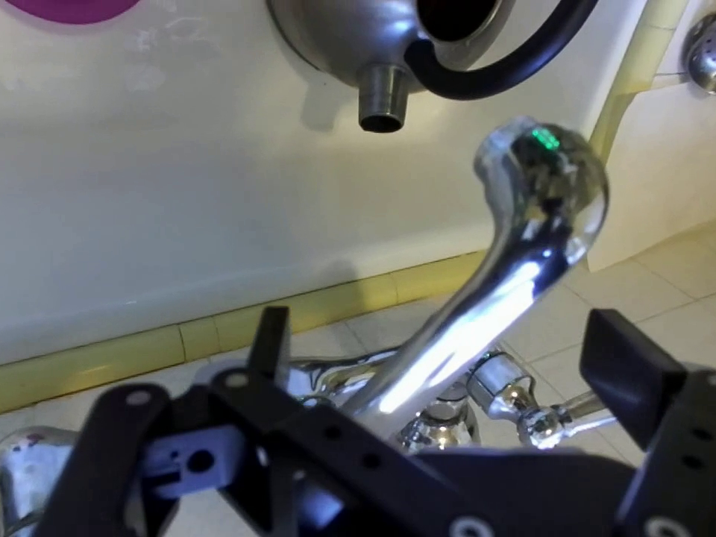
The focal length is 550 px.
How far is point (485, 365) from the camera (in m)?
0.270
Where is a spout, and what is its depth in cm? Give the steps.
Pixel: (382, 99)
Opposite edges: (383, 64), (383, 132)
Apparent span = 132 - 64 = 68 px
Real span ≈ 4.8 cm
Depth = focal length × real span / apparent span = 550 × 4.8 / 68 = 38.8 cm
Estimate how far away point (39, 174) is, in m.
0.422
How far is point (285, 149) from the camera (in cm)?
51.2
